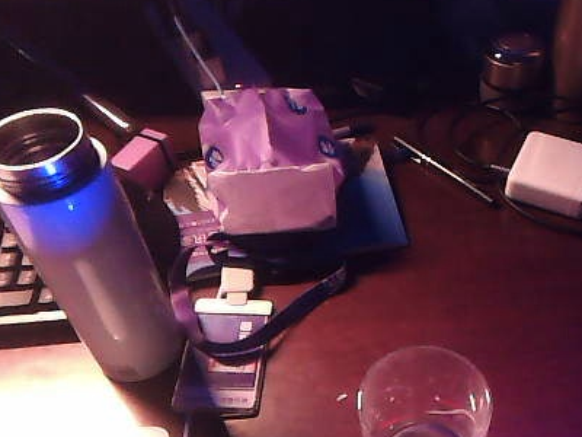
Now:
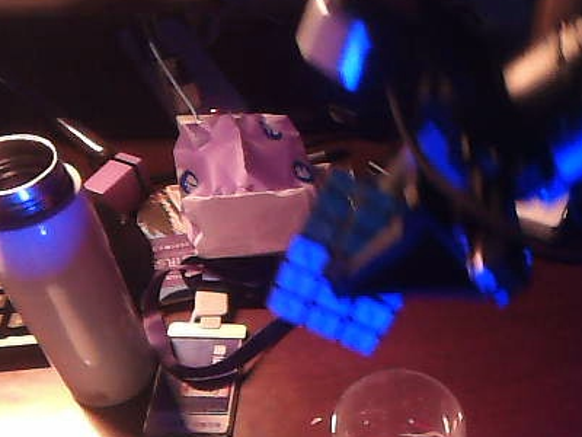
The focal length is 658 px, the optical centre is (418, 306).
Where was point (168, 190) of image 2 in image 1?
[193, 166]
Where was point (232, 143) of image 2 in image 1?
[256, 118]
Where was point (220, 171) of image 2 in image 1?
[245, 146]
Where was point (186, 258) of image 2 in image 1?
[212, 234]
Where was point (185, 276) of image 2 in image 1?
[211, 252]
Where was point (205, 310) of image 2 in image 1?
[232, 287]
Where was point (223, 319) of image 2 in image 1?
[249, 295]
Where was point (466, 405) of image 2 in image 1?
[492, 383]
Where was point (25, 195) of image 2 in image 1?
[52, 169]
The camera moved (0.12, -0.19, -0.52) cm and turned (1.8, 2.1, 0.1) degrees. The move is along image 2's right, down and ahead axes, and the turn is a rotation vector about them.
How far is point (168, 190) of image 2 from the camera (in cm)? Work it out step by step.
In image 1: (193, 166)
Lens distortion: small
With the camera's turn undone = (193, 166) rotated by (-1.8, -2.1, -0.1) degrees = (167, 186)
Disparity in y = 186 - 190 = -4 px, too small to triangulate
Depth by eye ~ 64.3 cm
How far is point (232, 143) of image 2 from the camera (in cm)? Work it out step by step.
In image 1: (256, 118)
Lens distortion: small
With the camera's turn undone = (256, 118) rotated by (-1.8, -2.1, -0.1) degrees = (231, 139)
Disparity in y = 139 - 143 = -4 px, too small to triangulate
Depth by eye ~ 56.4 cm
